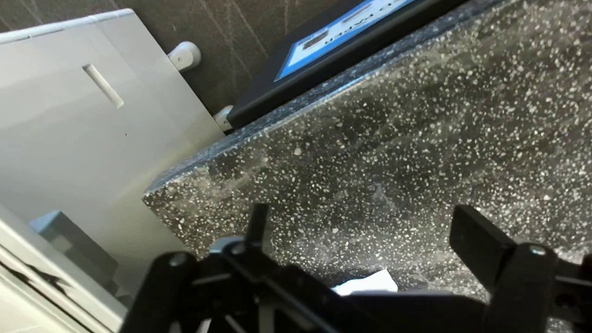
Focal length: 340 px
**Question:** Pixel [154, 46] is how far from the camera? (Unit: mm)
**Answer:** About 992 mm.

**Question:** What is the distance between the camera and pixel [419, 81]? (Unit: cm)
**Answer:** About 19.9 cm.

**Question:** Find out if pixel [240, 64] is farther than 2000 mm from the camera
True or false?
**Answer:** False.

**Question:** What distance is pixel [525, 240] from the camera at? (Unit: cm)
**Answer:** About 25.0 cm.

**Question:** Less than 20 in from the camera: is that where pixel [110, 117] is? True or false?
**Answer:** False.

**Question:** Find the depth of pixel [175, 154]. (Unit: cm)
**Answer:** About 85.4 cm.

